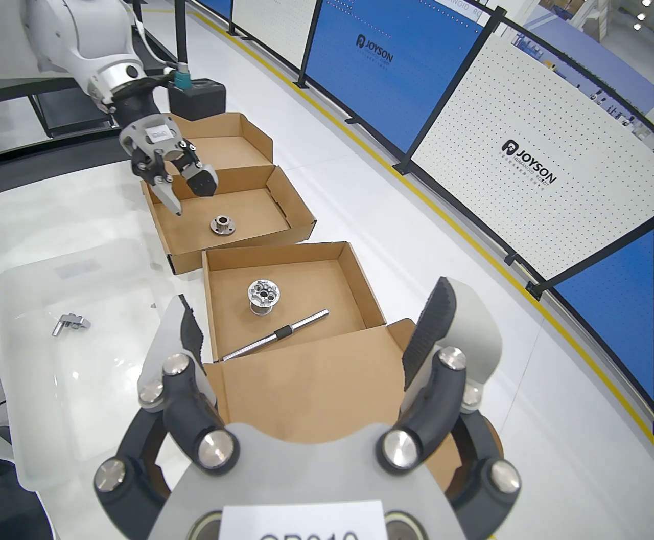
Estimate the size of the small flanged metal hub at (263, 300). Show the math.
Real span: about 6.7 cm
Edge pixels: (263, 279), (263, 315)
Span in the image = 315 - 279 = 36 px
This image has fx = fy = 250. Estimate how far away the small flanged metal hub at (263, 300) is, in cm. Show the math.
Distance = focal length * real span / span in the image = 250 * 6.7 / 36 = 46.5 cm
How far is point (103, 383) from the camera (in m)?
0.352
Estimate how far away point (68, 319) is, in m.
0.371
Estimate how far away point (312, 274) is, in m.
0.556
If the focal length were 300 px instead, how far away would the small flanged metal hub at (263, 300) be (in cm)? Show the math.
Distance = focal length * real span / span in the image = 300 * 6.7 / 36 = 55.8 cm
